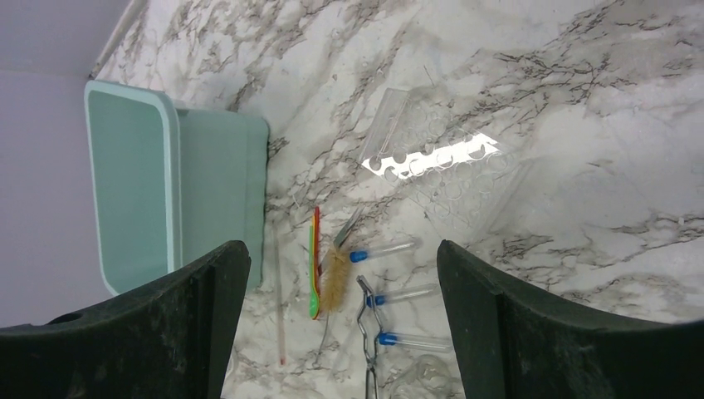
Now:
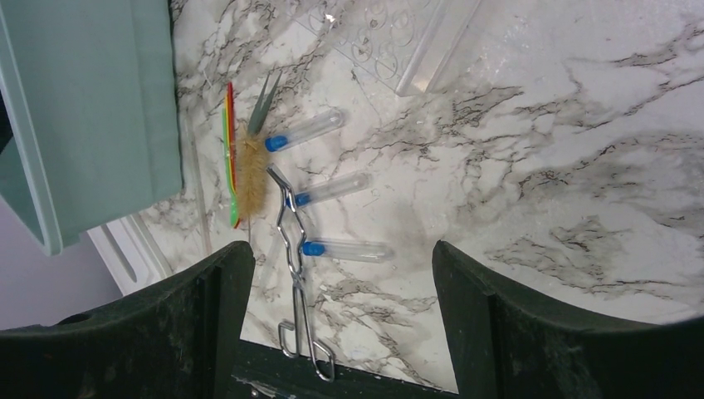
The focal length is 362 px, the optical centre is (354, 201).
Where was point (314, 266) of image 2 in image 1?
[385, 352]
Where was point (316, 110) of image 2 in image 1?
[394, 235]
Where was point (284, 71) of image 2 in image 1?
[367, 205]
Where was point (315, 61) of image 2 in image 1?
[394, 201]
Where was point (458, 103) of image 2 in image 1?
[507, 242]
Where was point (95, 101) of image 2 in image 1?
[216, 223]
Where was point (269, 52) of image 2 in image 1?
[355, 190]
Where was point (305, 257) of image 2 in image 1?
[379, 346]
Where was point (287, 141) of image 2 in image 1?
[368, 256]
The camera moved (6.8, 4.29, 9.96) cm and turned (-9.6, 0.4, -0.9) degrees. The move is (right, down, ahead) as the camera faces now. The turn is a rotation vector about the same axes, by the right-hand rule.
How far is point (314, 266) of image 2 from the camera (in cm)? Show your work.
In image 1: (385, 352)
Lens distortion: small
With the camera's turn undone = (385, 352) rotated by (9.6, -0.4, 0.9) degrees = (379, 285)
Shift in x = 379 − 314 = 65 px
Pixels from centre = 379 − 354 = 25 px
Depth = (focal length × move right − pixels from centre × move ahead) / shift = (362 × 6.8 − 25 × 9.96) / 65 = (2461.6 − 249) / 65 = 2212.6 / 65 = 34.0 cm
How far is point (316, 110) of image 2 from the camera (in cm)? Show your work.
In image 1: (394, 235)
Lens distortion: small
With the camera's turn undone = (394, 235) rotated by (9.6, -0.4, 0.9) degrees = (391, 175)
Shift in x = 391 − 316 = 75 px
Pixels from centre = 391 − 354 = 37 px
Depth = (focal length × move right − pixels from centre × move ahead) / shift = (362 × 6.8 − 37 × 9.96) / 75 = (2461.6 − 368.52) / 75 = 2093.08 / 75 = 27.9 cm
